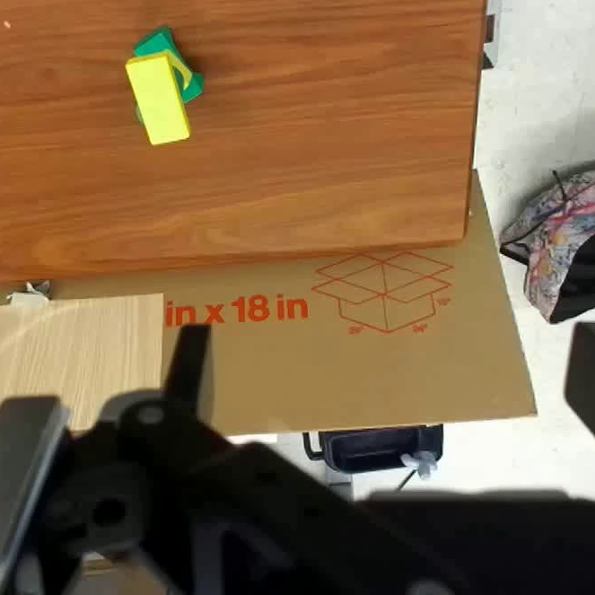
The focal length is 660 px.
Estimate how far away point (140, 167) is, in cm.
63.3
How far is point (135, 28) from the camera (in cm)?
55.7
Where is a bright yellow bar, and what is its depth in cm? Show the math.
Location: (149, 68)
Edge pixels: (146, 56), (169, 141)
Apparent size = √((169 - 146)² + (141 - 56)²) = 88 px
Physical size ≈ 5.8 cm
Depth = focal length × physical size / apparent size = 660 × 5.8 / 88 = 43.5 cm
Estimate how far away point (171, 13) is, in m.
0.550
